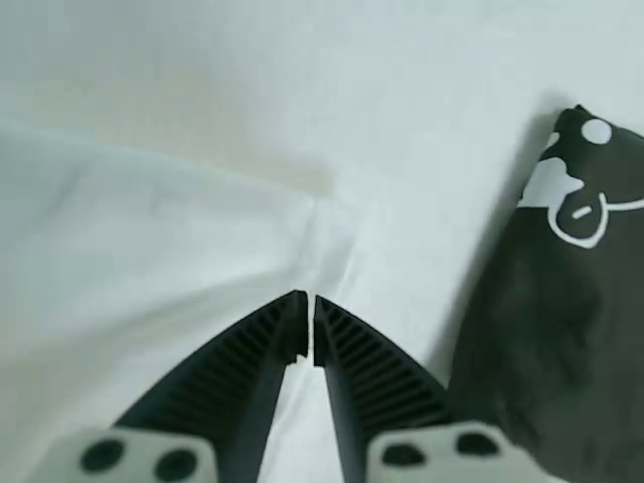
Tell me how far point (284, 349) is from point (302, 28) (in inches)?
4.96

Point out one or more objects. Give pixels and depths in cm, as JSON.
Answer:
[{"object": "white shirt", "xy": [152, 253], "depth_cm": 18.4}]

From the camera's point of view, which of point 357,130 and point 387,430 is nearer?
point 387,430

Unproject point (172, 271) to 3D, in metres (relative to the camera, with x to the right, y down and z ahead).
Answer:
(-0.064, 0.012, 0.185)

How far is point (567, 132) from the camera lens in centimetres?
18.0

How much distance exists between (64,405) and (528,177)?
0.713ft

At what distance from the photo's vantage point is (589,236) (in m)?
0.18

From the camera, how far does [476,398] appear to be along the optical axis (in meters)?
0.18

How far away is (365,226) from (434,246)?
0.03 m

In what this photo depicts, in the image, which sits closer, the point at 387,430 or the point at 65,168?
the point at 387,430

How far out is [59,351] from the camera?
18.6 cm

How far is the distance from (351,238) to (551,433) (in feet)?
0.36

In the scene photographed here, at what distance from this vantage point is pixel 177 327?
18.9 centimetres

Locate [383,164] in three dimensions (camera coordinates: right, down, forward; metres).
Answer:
(0.022, -0.032, 0.188)

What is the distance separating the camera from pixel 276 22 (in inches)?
6.92

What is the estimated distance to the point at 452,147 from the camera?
190 millimetres

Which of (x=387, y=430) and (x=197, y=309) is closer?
(x=387, y=430)

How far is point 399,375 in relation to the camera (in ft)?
0.32
